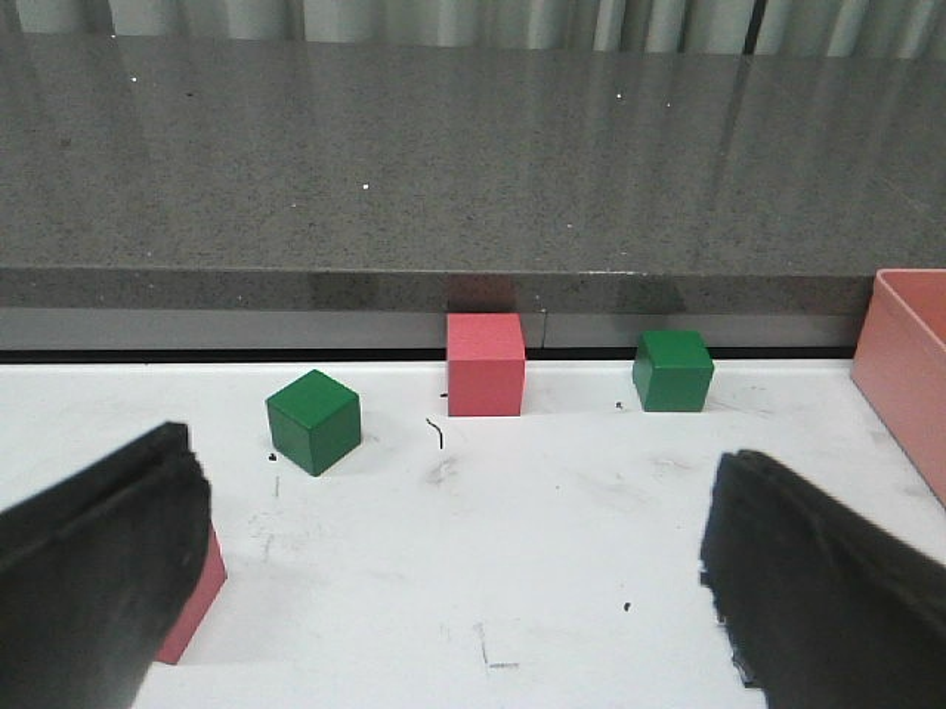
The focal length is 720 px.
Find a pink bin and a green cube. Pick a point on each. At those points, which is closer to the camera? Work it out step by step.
Pink bin: at (897, 370), depth: about 56.5 cm
Green cube: at (317, 412), depth: about 51.0 cm
Depths: 51.0 < 56.5
Answer: green cube
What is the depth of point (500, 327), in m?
0.58
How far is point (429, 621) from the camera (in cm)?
43.7
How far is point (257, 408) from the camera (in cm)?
58.2
